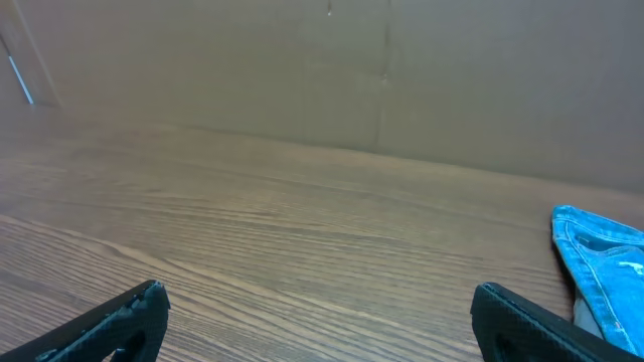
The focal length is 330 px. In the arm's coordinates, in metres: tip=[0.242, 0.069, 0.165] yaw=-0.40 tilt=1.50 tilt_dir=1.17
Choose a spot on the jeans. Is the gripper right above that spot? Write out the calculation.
Jeans: pixel (600, 244)
Spot straight below the gripper: below the picture
Gap right in the picture ≈ 0.330 m
Gap up in the picture ≈ 0.231 m
Picture right, in the arm's axes = (cos(yaw), sin(yaw)) = (cos(-0.40), sin(-0.40)) = (0.921, -0.389)
Picture up, in the arm's axes = (-sin(yaw), cos(yaw)) = (0.389, 0.921)
Move = gap right * picture right + gap up * picture up = 0.330 * (0.921, -0.389) + 0.231 * (0.389, 0.921) = (0.394, 0.084) m
Goal = tip + move = (0.242, 0.069) + (0.394, 0.084) = (0.636, 0.153) m
Distance to move = sqrt(0.394^2 + 0.084^2) = 0.403 m
Lined up (within 0.02 m)? 0.403 >= 0.02, so no
